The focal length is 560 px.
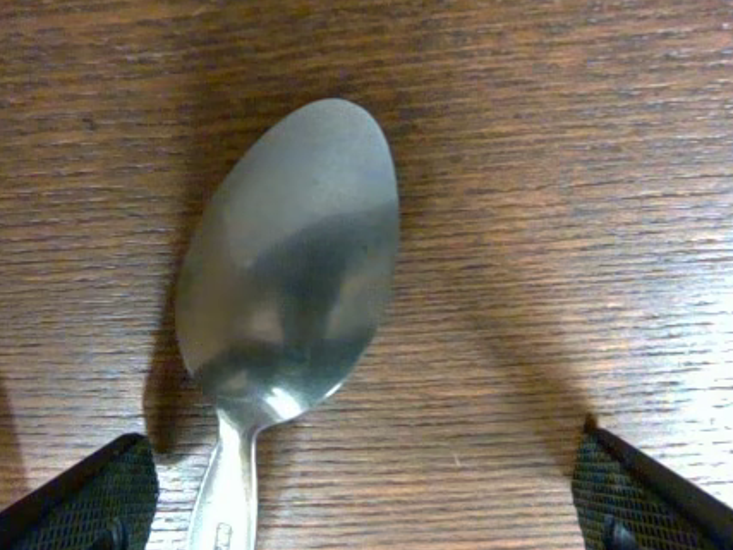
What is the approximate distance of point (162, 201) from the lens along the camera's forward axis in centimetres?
8.3

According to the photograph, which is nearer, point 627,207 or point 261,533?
point 627,207

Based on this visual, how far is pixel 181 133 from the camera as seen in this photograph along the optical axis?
0.259 ft

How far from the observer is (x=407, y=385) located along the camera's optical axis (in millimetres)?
93

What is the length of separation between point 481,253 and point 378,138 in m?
0.024

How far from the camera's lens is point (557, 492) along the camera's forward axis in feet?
0.330

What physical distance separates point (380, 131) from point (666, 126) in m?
0.039

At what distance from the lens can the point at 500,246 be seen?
83 mm

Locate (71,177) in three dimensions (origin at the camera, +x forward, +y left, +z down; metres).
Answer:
(0.082, 0.044, -0.014)

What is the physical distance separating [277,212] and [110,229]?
29mm

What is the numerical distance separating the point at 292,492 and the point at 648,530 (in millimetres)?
59

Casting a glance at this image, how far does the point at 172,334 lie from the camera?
0.092 metres

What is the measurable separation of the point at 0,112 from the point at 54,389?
0.047 meters

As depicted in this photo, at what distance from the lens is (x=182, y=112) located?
0.078 meters

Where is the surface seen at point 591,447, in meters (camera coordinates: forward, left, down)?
(0.090, -0.036, 0.028)

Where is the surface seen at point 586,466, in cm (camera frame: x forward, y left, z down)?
(9.2, -3.6, 3.2)

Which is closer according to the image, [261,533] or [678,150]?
[678,150]

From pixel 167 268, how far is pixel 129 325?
0.042 feet

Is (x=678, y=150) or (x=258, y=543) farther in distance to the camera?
(x=258, y=543)

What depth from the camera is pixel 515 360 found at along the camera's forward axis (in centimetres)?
9.1

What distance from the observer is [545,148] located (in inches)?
3.04
